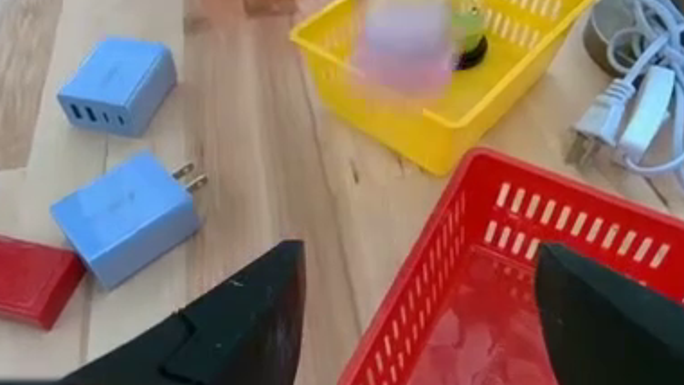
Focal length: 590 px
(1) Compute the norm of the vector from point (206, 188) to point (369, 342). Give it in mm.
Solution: My estimate is 155 millimeters.
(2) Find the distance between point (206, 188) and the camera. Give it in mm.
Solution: It's 322 millimeters away.
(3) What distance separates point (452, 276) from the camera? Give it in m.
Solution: 0.28 meters, roughly.
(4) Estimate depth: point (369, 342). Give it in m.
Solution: I'd say 0.20 meters.
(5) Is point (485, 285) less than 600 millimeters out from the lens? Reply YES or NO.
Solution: YES
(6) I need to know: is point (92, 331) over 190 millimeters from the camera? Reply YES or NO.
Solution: YES
